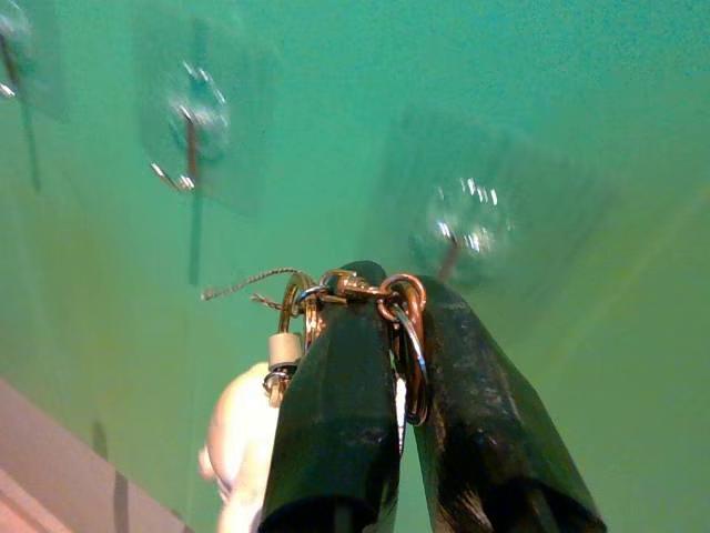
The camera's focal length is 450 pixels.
Order the keys at (x=417, y=294) and the spot at (x=255, y=76) by distance to the camera: which is closest?
Answer:
keys at (x=417, y=294)
Estimate depth: the spot at (x=230, y=96). [mm] Just the number.
Answer:
162
Check the photo: how much farther is the spot at (x=178, y=188) than the spot at (x=376, y=183), in mm? Just the number.
Answer:
50
Is the spot at (x=239, y=161) nearer to the camera than the spot at (x=332, y=317), or the other way round?
Answer:
spot at (x=332, y=317)
Quick check: how far is the keys at (x=417, y=294) from the spot at (x=376, y=183), in mm? Just the number.
Answer:
69
Give the depth of the spot at (x=239, y=184) relative to the camera. [mm] Just the number.
Answer:
179
